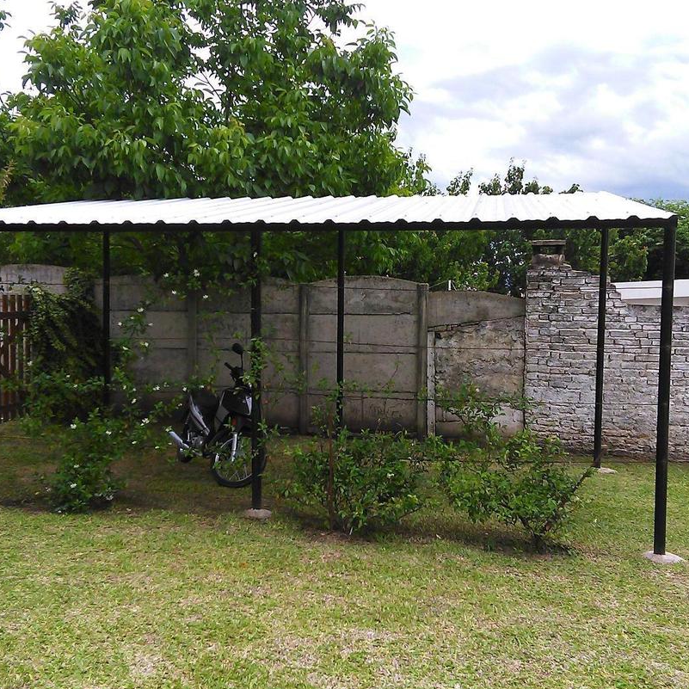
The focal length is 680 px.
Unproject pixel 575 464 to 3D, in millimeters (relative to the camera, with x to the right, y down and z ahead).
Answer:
(2161, 1116, 6367)

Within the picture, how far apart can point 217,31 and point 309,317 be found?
12.8 ft

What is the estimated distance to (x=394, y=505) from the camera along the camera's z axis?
14.0ft

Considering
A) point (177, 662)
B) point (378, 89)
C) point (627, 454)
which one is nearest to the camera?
point (177, 662)

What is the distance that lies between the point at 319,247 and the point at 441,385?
212 centimetres

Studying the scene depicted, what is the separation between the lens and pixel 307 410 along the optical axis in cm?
734

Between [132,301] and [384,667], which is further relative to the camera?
[132,301]

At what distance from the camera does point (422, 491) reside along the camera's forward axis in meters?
5.22

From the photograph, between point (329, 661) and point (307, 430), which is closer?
point (329, 661)

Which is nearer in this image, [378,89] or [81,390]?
[81,390]

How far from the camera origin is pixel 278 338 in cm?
731

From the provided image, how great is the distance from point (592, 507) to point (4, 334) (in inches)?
215

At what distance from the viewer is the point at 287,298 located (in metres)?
7.25

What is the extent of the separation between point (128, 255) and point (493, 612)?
607cm

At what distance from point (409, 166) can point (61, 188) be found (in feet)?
15.3

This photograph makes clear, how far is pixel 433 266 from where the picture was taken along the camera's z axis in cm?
1174

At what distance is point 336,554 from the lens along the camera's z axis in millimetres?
4082

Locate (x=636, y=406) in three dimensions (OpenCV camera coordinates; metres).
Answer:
(2.79, 0.59, 6.49)

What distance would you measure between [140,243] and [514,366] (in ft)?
13.2

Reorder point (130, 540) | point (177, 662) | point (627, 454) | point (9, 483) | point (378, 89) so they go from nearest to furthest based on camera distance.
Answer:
point (177, 662) → point (130, 540) → point (9, 483) → point (627, 454) → point (378, 89)

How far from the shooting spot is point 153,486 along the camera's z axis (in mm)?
5491

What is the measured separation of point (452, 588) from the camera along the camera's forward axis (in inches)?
143

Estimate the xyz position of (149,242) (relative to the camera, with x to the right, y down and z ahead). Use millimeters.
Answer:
(-2100, -1092, 7262)
